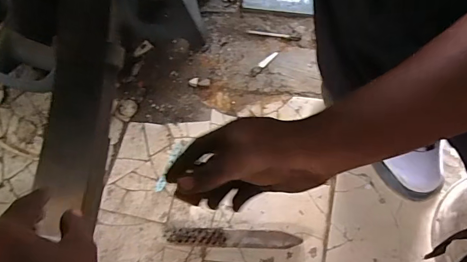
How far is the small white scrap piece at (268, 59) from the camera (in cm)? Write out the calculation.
Edges: (258, 67), (278, 52)
Real span across the line of sight ≈ 5.0 cm
Span in the image = √((278 − 258)² + (67 − 52)²) = 25 px
Focal length ≈ 370 px
Depth = focal length × real span / span in the image = 370 × 5.0 / 25 = 74.0 cm
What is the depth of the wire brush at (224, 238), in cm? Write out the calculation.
Edges: (164, 235), (302, 241)
Real span across the line of sight ≈ 23.1 cm
Span in the image = √((302 − 164)² + (241 − 235)²) = 138 px
Depth = focal length × real span / span in the image = 370 × 23.1 / 138 = 61.9 cm
